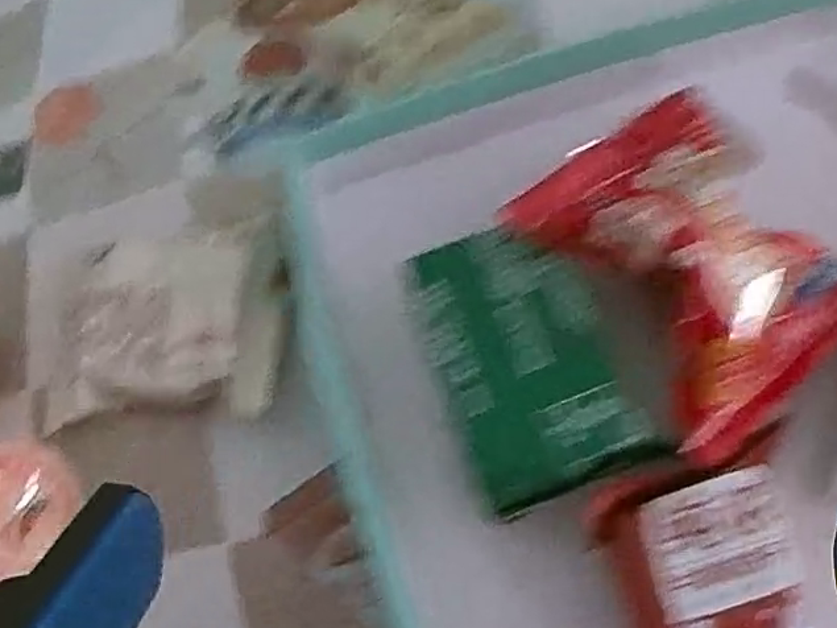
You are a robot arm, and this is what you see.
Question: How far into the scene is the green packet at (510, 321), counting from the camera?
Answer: about 20.6 centimetres

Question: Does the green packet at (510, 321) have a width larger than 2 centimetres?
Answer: yes

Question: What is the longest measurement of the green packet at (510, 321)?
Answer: about 7.0 centimetres

